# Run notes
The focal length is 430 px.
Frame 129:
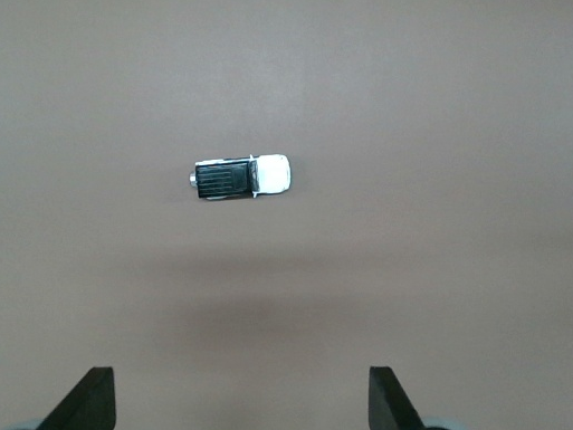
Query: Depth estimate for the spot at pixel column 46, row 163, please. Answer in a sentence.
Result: Relative to the camera, the spot at pixel column 46, row 163 sits at a depth of 0.585 m.
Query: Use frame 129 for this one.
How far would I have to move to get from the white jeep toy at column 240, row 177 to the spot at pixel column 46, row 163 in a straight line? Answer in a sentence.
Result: Measured in 3D, the distance from the white jeep toy at column 240, row 177 to the spot at pixel column 46, row 163 is 0.274 m.
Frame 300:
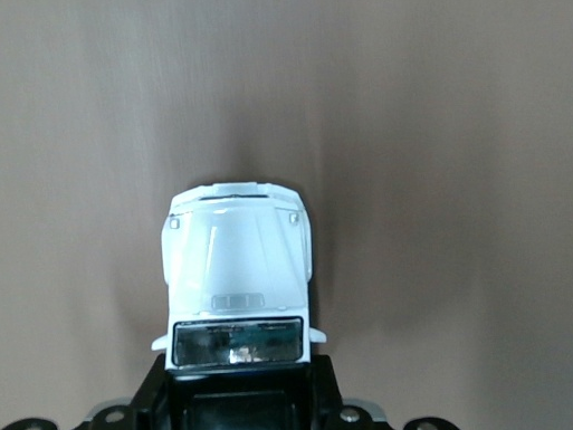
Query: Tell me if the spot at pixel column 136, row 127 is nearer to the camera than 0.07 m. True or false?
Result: False.
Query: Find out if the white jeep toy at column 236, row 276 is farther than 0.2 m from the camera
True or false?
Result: False.
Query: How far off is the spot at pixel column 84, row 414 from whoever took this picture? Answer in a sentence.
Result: The camera's distance to the spot at pixel column 84, row 414 comes out to 0.175 m.
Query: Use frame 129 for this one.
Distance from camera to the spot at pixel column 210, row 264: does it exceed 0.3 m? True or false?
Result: True.
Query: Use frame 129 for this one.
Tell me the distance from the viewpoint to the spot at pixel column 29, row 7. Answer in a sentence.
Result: The spot at pixel column 29, row 7 appears at a camera distance of 0.555 m.
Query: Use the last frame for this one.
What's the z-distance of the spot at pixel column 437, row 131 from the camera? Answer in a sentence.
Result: The camera is separated from the spot at pixel column 437, row 131 by 0.167 m.
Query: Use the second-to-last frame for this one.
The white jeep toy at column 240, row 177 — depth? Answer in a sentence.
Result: The white jeep toy at column 240, row 177 is at a depth of 0.572 m.
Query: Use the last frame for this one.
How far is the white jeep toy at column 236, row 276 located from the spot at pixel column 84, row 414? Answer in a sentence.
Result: A string stretched from the white jeep toy at column 236, row 276 to the spot at pixel column 84, row 414 would measure 0.100 m.
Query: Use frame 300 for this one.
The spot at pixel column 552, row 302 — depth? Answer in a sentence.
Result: Measured from the camera, the spot at pixel column 552, row 302 is 0.182 m away.
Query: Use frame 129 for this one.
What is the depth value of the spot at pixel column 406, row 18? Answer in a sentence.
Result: The estimated depth of the spot at pixel column 406, row 18 from the camera is 0.577 m.
